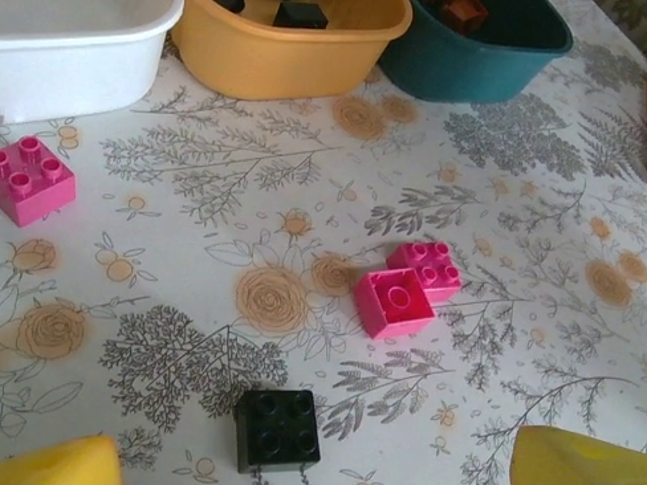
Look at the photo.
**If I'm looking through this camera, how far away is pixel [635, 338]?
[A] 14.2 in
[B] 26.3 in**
[A]

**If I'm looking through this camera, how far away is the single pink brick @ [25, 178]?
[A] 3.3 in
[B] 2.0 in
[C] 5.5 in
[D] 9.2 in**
[D]

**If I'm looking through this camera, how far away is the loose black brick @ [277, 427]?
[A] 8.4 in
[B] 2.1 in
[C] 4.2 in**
[A]

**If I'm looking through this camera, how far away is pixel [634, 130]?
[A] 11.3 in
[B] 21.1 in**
[B]

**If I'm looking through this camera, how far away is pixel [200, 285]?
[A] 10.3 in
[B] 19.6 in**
[A]

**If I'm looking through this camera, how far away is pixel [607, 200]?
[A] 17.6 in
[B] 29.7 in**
[A]

